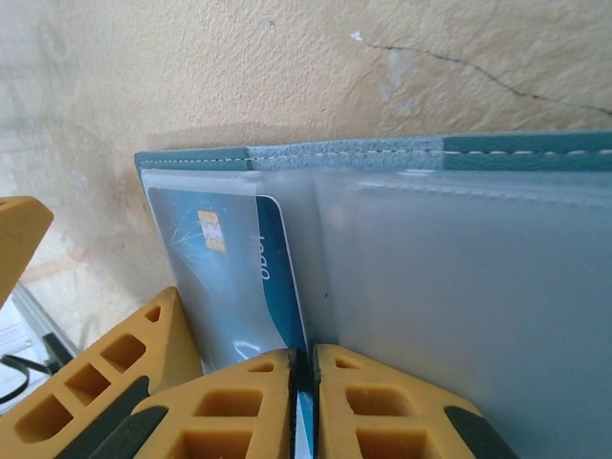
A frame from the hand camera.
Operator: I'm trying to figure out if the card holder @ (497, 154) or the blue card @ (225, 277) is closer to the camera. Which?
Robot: the card holder
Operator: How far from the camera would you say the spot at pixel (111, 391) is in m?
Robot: 0.099 m
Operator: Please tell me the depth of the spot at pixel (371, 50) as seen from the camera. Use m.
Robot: 0.063 m
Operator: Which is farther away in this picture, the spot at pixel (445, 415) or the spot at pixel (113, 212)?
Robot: the spot at pixel (113, 212)
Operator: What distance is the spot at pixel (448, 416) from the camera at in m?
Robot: 0.061 m
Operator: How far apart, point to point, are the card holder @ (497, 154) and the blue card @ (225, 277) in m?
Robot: 0.072 m
